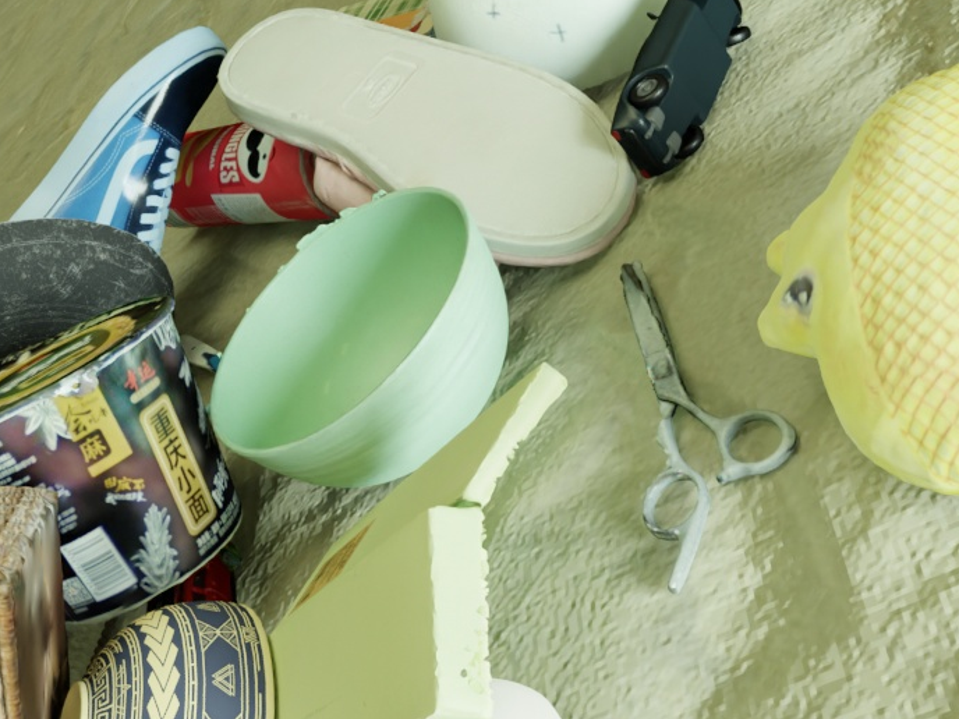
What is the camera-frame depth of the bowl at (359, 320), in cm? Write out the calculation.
Opposite edges: (379, 194), (377, 485)
Physical size parallel to the image plane ~ 13.3 cm
Size in pixels = sqrt((379 - 377)**2 + (485 - 194)**2) = 291 px
Focal length ~ 1280 px
Depth = focal length * physical size / size in pixels = 1280 * 13.3 / 291 = 58.5 cm
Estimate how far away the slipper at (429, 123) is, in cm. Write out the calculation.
Opposite edges: (257, 22), (627, 226)
Physical size parallel to the image plane ~ 22.3 cm
Size in pixels = sqrt((627 - 257)**2 + (226 - 22)**2) = 423 px
Depth = focal length * physical size / size in pixels = 1280 * 22.3 / 423 = 67.5 cm
